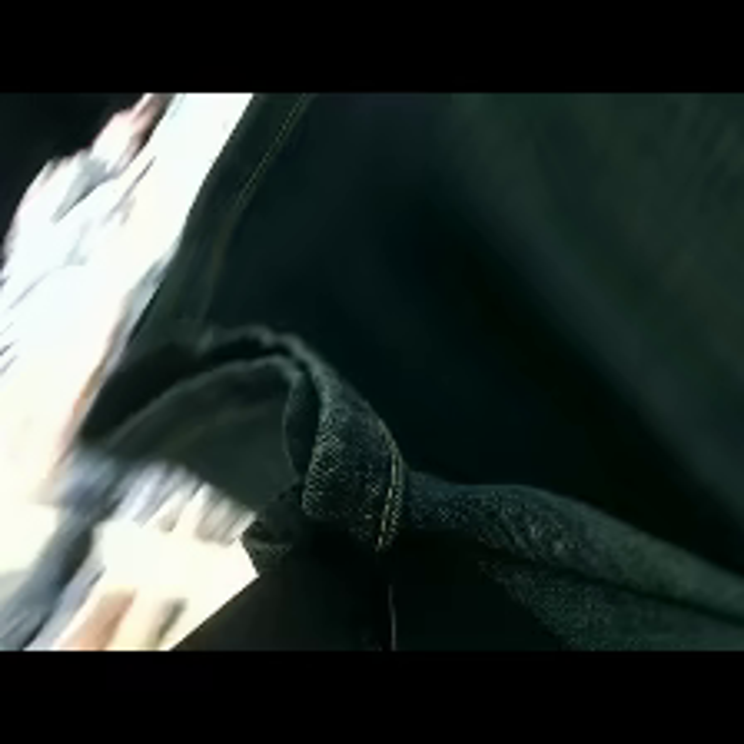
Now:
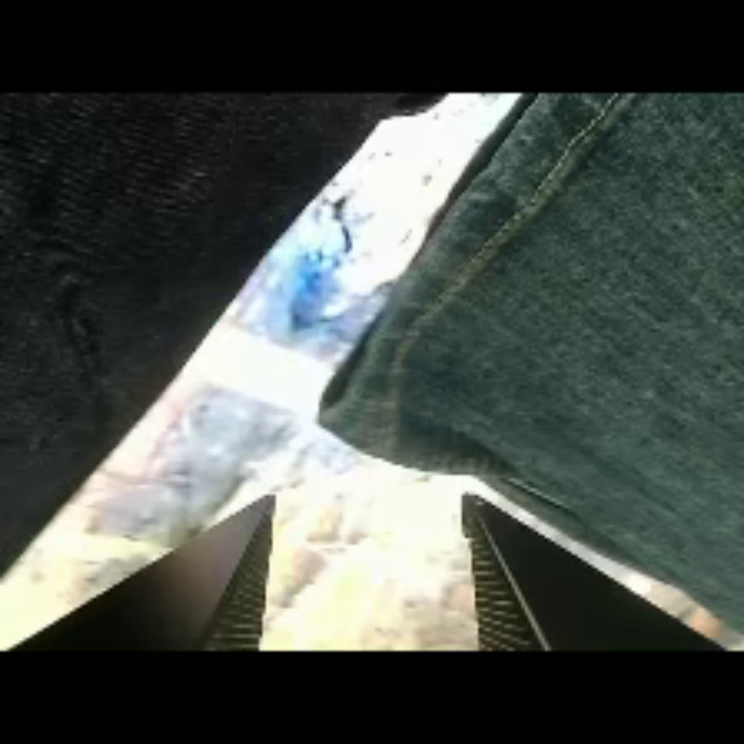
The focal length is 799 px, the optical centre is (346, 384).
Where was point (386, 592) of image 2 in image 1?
[220, 588]
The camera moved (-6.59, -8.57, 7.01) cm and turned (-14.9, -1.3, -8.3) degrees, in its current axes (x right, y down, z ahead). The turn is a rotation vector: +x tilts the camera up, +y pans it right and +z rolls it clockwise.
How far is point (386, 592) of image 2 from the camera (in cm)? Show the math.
Match in image 1: (220, 588)
Lens distortion: small
Corrected for the turn = (220, 588) rotated by (14.9, 1.3, 8.3) degrees = (229, 358)
Shift in y = 358 - 592 = -234 px
Pixels from centre = 358 - 384 = -26 px
Depth = (focal length × move down - pixels from centre × move ahead) / shift = (799 × (-8.57) - (-26) × 7.01) / (-234) = (-6847.43 - (-182.26)) / (-234) = -6665.17 / (-234) = 28.5 cm
